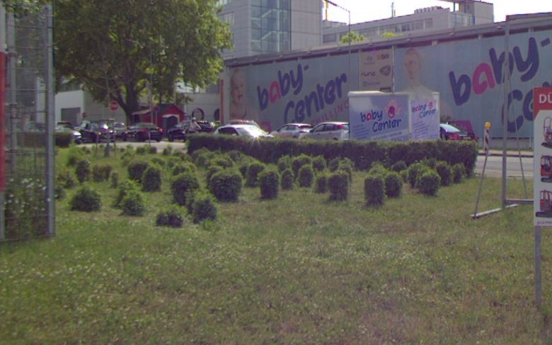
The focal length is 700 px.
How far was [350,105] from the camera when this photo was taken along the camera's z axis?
25.2 m

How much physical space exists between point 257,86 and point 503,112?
26779 millimetres

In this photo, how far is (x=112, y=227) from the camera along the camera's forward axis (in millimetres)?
7972

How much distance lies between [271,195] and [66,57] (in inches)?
2377

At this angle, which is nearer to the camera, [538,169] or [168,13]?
[538,169]

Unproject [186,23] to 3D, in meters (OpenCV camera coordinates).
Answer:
(-8.77, -14.42, 70.91)

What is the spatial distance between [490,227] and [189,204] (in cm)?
415

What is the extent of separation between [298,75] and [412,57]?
12912mm

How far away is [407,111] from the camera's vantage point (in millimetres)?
22946

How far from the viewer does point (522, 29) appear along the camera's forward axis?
39673 mm

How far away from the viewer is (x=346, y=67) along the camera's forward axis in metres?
52.6

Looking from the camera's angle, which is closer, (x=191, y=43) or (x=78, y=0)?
(x=78, y=0)

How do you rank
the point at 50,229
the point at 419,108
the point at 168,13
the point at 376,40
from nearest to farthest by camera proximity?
the point at 50,229
the point at 419,108
the point at 376,40
the point at 168,13

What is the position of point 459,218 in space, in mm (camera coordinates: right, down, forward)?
(2637, 632, 9892)

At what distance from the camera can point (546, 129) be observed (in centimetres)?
507

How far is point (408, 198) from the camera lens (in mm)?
12174

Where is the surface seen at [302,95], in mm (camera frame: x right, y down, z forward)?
(2262, -6072, 57220)

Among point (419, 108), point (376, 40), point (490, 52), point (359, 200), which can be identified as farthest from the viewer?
point (376, 40)

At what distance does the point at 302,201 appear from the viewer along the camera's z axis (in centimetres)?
1190

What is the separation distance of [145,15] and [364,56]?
24.8 m

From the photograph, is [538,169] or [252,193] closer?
[538,169]

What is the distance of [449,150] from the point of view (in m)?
17.0

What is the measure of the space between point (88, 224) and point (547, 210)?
16.4 feet
